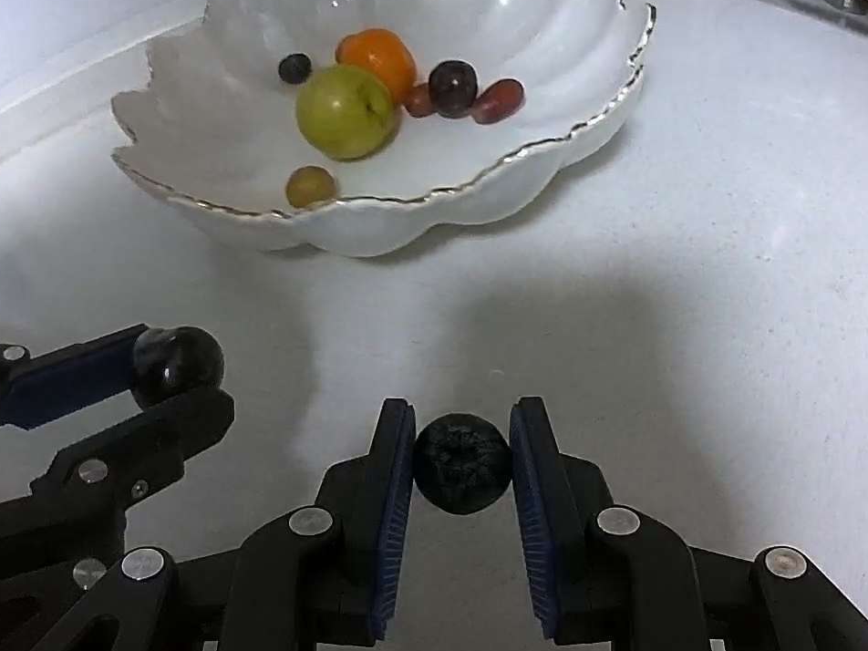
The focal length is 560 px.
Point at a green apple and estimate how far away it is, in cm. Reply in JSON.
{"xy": [344, 107], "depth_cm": 25.5}
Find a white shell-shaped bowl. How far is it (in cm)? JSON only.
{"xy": [217, 144], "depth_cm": 29.6}
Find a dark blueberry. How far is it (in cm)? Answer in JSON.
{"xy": [171, 358], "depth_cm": 13.6}
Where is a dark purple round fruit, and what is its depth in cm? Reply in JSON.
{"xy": [460, 453], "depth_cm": 11.3}
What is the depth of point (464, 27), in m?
0.35
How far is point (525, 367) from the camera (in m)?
0.21
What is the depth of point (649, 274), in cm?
23.0
